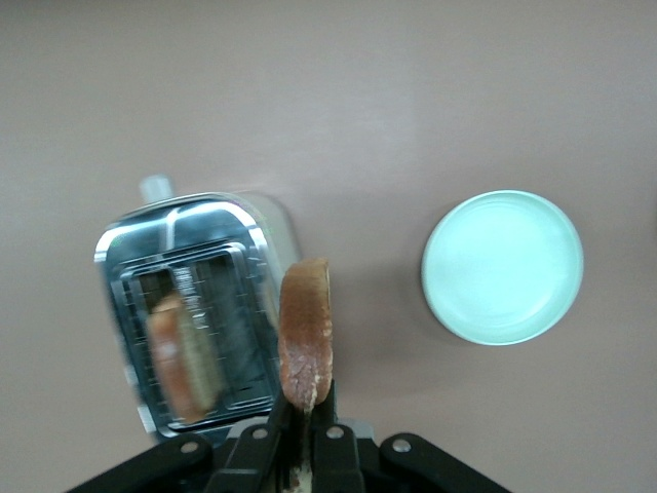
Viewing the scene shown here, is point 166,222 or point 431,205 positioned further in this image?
point 431,205

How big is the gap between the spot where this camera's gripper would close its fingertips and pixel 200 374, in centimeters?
20.3

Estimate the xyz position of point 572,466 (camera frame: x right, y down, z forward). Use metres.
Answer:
(0.342, 0.307, 0.560)

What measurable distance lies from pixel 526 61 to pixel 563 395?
0.447 metres

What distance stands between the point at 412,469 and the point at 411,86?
479 mm

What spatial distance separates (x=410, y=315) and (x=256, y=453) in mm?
447

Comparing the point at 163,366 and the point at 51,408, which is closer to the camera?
the point at 163,366

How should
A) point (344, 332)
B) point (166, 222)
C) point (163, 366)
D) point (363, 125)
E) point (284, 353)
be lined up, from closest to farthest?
point (284, 353) < point (163, 366) < point (166, 222) < point (363, 125) < point (344, 332)

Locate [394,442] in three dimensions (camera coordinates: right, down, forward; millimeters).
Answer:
(18, 54, 111)

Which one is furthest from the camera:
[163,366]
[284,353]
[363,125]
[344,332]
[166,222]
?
[344,332]

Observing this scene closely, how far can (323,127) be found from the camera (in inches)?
19.81

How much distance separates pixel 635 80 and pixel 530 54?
13.4 cm

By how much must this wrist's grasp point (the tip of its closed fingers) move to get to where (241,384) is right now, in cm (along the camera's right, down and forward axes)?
(-7.7, 6.7, 21.9)

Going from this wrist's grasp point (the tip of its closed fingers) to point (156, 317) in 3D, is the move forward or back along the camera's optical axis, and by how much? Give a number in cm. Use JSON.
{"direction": "forward", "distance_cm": 15.2}

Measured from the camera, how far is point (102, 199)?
1.710 feet

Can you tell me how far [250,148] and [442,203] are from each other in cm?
25.7

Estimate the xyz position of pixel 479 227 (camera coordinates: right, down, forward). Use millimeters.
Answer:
(190, -30, 511)

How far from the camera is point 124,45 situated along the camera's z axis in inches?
19.43

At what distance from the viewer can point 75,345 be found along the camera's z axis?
0.550 metres

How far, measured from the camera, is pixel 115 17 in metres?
0.489

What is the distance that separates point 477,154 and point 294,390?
451 mm

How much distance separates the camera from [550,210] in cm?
49.5

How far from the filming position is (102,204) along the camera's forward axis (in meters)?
0.522

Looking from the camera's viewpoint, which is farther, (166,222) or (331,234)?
(331,234)

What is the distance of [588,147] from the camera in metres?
0.499

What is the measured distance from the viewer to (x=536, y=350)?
53.8 centimetres

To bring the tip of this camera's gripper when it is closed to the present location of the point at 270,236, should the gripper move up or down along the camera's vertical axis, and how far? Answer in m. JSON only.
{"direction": "up", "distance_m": 0.076}
